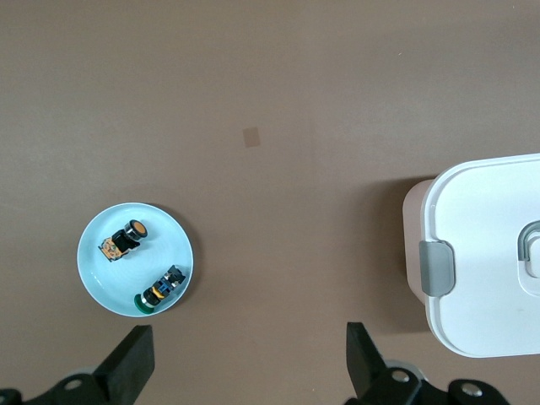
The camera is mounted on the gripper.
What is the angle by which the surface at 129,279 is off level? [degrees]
2
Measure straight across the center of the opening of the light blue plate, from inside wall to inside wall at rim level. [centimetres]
17.6
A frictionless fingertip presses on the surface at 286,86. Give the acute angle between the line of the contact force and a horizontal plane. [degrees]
90
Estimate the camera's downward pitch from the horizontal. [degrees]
86
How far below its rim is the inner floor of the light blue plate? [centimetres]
1.6
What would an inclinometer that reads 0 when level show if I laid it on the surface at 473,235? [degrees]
2
